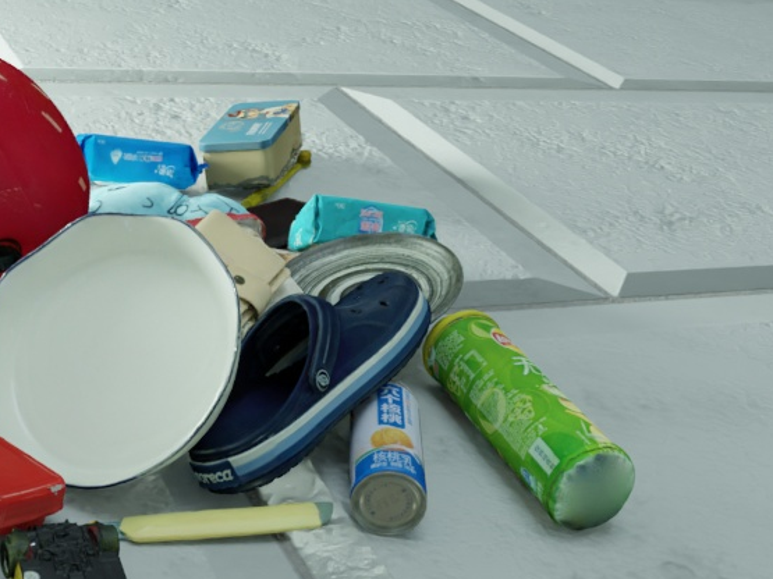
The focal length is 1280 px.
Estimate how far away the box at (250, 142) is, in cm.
144.5
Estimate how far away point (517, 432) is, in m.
0.95
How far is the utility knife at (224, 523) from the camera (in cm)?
86.2
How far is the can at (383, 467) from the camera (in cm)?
93.2
